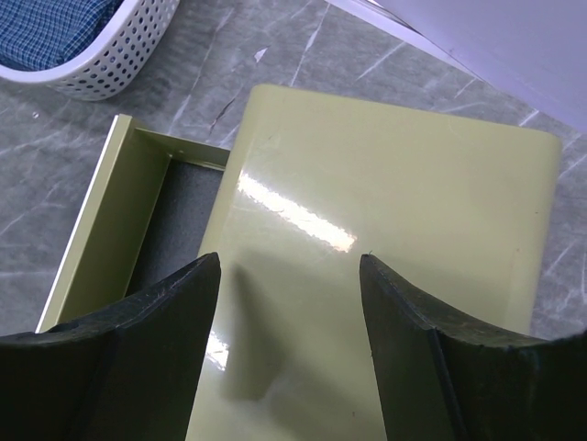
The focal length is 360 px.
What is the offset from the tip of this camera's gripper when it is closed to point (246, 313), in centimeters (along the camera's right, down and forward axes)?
(-1.9, 2.3, 0.9)

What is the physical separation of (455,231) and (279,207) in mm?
76

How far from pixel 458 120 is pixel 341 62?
0.823 ft

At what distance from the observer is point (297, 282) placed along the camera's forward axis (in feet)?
0.514

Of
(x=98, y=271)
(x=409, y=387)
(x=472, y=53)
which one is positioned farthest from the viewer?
(x=472, y=53)

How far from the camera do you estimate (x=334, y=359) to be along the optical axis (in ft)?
0.485

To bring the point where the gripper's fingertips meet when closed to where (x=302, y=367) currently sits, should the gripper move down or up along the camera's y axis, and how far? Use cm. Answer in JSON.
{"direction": "down", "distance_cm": 4.3}

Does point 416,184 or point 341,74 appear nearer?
point 416,184

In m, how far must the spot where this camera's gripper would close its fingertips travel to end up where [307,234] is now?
0.018

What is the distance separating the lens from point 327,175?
0.163 m

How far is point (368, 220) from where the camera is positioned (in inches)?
6.13

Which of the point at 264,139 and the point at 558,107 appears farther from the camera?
the point at 558,107

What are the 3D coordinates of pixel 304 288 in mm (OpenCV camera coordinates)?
(2, 30, 156)

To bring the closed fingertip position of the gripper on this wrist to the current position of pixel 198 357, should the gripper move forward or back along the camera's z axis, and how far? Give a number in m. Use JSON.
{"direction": "back", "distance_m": 0.029}

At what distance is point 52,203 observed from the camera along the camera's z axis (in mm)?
372

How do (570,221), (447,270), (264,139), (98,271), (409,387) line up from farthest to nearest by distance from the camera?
(570,221)
(98,271)
(264,139)
(447,270)
(409,387)

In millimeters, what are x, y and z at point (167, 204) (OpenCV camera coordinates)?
(-107, -11, 288)

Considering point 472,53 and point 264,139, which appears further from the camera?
point 472,53

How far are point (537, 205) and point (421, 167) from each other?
0.160ft

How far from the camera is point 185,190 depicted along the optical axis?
288 mm

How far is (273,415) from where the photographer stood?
0.485ft

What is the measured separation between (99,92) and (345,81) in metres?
0.248

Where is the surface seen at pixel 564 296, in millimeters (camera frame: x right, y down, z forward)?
(241, 71, 327)

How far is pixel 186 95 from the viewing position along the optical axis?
15.00 inches

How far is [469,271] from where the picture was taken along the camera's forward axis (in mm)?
144

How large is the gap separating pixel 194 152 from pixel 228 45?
0.593 ft

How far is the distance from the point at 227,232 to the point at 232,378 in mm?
64
